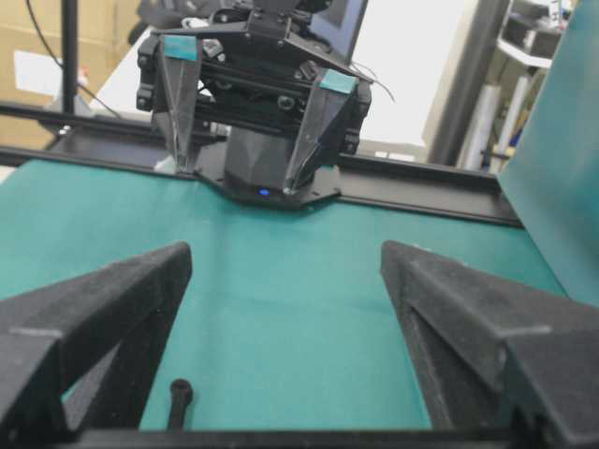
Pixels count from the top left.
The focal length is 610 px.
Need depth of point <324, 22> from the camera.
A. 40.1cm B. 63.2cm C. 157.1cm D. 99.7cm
C
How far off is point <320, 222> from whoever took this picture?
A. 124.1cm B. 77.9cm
B
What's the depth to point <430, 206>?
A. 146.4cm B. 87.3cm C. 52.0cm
B
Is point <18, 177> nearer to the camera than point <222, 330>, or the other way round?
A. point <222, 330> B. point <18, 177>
A
